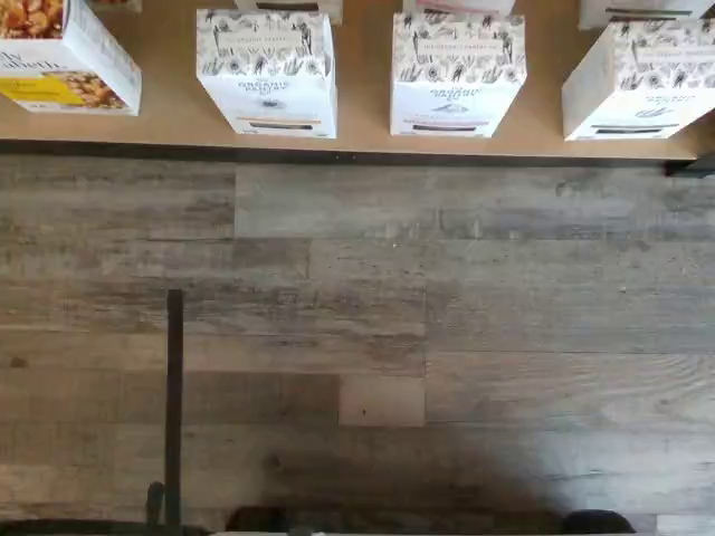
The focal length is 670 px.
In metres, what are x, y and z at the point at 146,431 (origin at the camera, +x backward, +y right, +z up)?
(-0.843, -0.274, -0.188)

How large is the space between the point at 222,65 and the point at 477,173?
1.226ft

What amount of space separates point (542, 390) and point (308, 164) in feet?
1.350

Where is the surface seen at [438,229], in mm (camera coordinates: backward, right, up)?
(-860, 92, 65)

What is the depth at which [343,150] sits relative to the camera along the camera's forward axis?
800 mm

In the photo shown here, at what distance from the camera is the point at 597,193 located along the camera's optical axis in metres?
0.863

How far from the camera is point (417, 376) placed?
0.843 meters

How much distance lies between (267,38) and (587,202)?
1.512ft

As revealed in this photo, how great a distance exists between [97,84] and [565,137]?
1.703 feet

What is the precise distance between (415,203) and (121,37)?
0.408m

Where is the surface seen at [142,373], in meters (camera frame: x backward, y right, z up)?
(-0.850, -0.282, -0.117)

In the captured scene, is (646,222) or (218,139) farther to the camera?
(646,222)

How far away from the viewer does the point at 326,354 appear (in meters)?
0.848

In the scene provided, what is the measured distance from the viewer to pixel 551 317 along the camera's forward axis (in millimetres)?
848

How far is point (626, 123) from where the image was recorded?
28.42 inches

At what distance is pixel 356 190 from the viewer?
0.868 m

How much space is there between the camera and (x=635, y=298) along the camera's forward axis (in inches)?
33.48

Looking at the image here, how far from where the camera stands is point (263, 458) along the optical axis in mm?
838

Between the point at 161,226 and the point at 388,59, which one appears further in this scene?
the point at 161,226

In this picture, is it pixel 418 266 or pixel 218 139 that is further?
pixel 418 266

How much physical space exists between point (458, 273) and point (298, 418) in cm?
27.2
